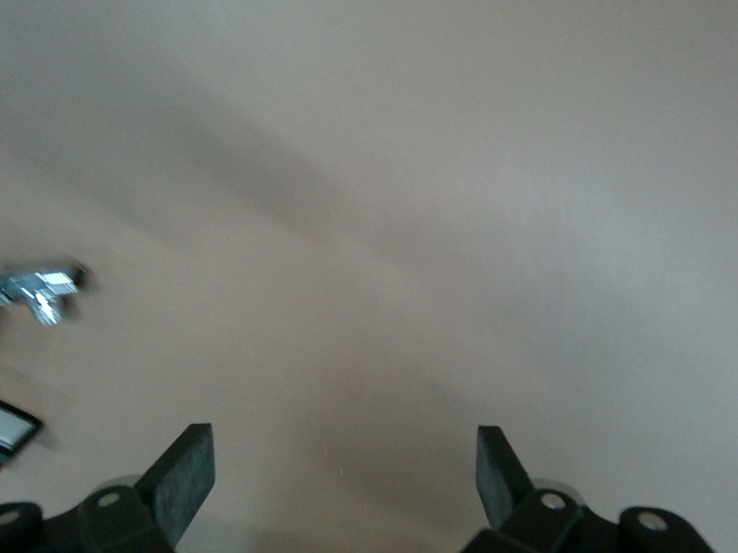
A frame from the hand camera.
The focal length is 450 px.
Which lies at a shorter distance from the camera: pixel (512, 243) or pixel (110, 500)?
pixel (110, 500)
What depth does the camera see pixel (441, 131) at (inches)? Number only.
10.9
Depth of pixel (374, 497) minus depth of pixel (604, 167) (inches)? Number only.
3.7
distance pixel (604, 167) and pixel (52, 130)
In inches, please. Number only.
13.8
